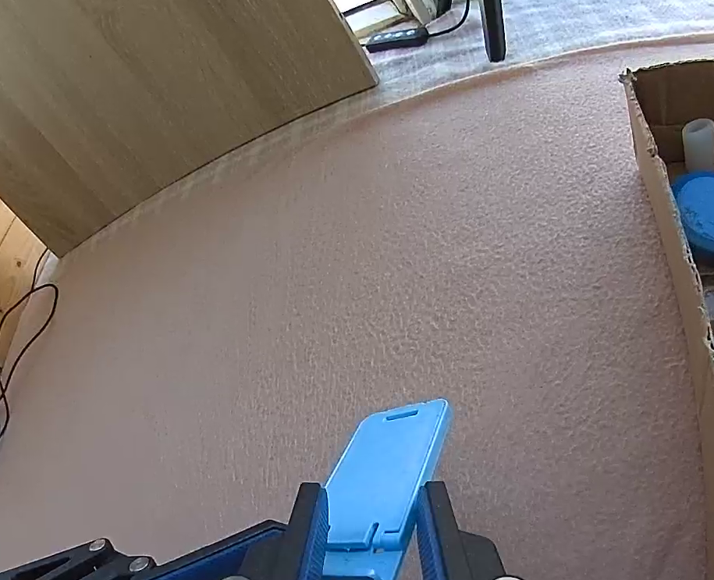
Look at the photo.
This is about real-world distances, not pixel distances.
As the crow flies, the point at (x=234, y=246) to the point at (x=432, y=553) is 33 centimeters.
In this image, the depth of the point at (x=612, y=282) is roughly 21 centimeters.
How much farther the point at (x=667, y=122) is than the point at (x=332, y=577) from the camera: 10 centimeters.
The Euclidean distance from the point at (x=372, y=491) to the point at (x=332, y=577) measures 3 centimeters.
